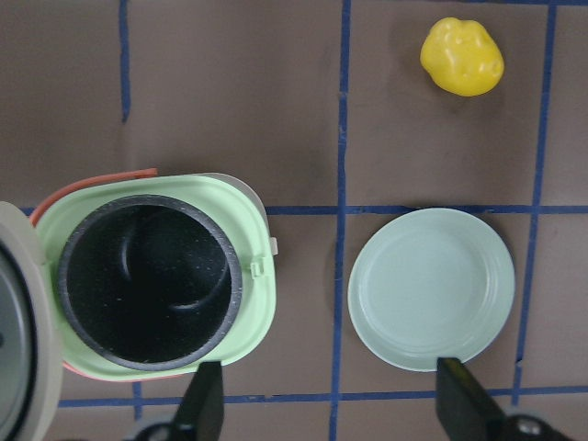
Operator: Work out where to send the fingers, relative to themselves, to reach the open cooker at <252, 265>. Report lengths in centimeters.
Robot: left: 4.6, up: 0.9 and forward: 16.4
